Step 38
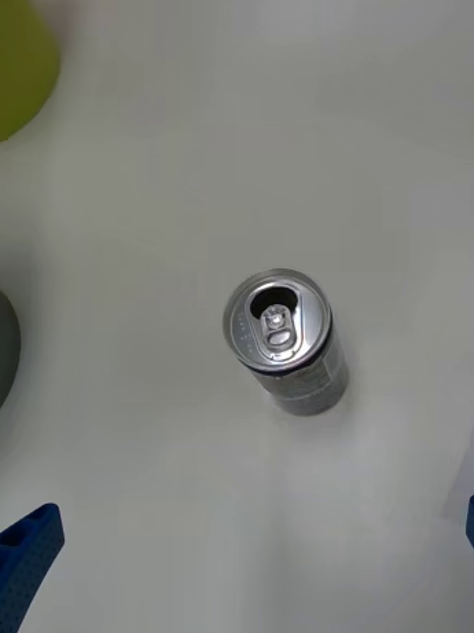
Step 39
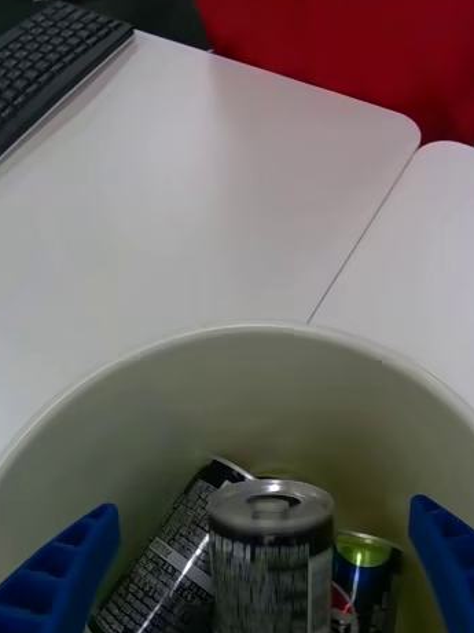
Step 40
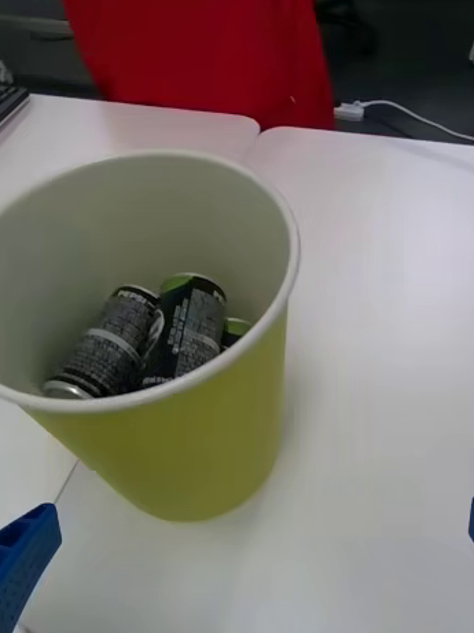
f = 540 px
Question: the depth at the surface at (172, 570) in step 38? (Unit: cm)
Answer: 32.5 cm

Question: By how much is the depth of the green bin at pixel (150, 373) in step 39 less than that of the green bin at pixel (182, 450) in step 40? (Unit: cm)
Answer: 8.6 cm

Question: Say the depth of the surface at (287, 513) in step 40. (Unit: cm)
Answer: 43.4 cm

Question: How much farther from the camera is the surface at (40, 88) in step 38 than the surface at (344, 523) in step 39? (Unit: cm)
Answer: 20.0 cm

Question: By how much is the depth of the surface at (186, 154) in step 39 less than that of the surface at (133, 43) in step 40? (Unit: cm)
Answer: 21.7 cm

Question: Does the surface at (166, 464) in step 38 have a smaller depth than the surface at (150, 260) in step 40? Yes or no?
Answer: Yes

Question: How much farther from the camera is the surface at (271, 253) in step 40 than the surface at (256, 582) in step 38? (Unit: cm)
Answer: 5.2 cm

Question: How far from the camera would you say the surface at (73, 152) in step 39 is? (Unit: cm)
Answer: 66.1 cm

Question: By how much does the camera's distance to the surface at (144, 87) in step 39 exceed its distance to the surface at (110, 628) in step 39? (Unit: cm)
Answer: 47.3 cm

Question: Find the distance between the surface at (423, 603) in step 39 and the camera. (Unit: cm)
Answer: 26.3 cm

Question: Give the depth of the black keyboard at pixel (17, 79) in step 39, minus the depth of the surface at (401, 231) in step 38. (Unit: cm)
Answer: 34.9 cm

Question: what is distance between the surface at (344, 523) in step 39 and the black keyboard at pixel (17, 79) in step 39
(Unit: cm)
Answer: 67.7 cm

